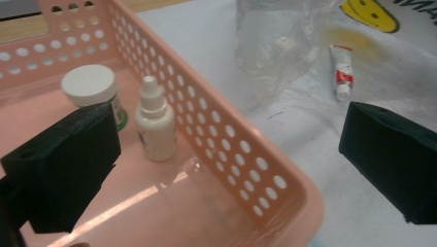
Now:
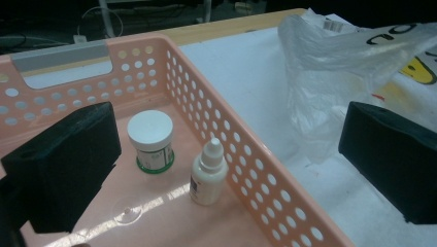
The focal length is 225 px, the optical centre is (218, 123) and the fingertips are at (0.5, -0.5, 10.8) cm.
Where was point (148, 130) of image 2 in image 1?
[86, 83]
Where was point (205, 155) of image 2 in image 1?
[142, 97]
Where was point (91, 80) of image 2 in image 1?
[24, 42]
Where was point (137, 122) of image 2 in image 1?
[73, 77]
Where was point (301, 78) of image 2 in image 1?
[247, 19]
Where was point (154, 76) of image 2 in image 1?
[102, 38]
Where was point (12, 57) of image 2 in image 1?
out of view
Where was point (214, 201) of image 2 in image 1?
[169, 156]
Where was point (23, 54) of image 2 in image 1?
out of view
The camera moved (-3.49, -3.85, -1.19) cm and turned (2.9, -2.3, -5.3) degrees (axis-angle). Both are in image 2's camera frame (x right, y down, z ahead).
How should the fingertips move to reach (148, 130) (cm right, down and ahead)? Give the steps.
In image 1: (86, 83)
Lens distortion: small
With the camera's turn undone = (86, 83) rotated by (-2.9, 2.3, 5.3) degrees = (103, 84)
Parallax in y = 84 - 130 = -46 px
Pixels from centre = 84 - 123 = -39 px
Depth = (focal length · move down - pixels from centre · move ahead) / parallax = (225 · (-3.85) - (-39) · (-1.19)) / (-46) = (-866.25 - 46.41) / (-46) = -912.66 / (-46) = 19.8 cm
Right of the camera = (x - centre x) · depth / focal length = (148 - 218) · 19.8 / 225 = -6.2 cm
Down from the camera = (y - centre y) · depth / focal length = (130 - 123) · 19.8 / 225 = 0.6 cm
Offset = (right, down, depth) - fingertips = (-6.2, 0.6, 19.8) - (0.5, -0.5, 10.8) = (-6.7, 1.1, 9.0) cm
Would the fingertips close on that exact spot? no
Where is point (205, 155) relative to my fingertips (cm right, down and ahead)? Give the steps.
In image 1: (142, 97)
Lens distortion: small
With the camera's turn undone = (142, 97) rotated by (-2.9, 2.3, 5.3) degrees = (154, 102)
Parallax in y = 102 - 155 = -53 px
Pixels from centre = 102 - 123 = -21 px
Depth = (focal length · move down - pixels from centre · move ahead) / parallax = (225 · (-3.85) - (-21) · (-1.19)) / (-53) = (-866.25 - 24.99) / (-53) = -891.24 / (-53) = 16.8 cm
Right of the camera = (x - centre x) · depth / focal length = (205 - 218) · 16.8 / 225 = -1.0 cm
Down from the camera = (y - centre y) · depth / focal length = (155 - 123) · 16.8 / 225 = 2.4 cm
Offset = (right, down, depth) - fingertips = (-1.0, 2.4, 16.8) - (0.5, -0.5, 10.8) = (-1.5, 2.9, 6.0) cm
Would the fingertips close on that exact spot? no
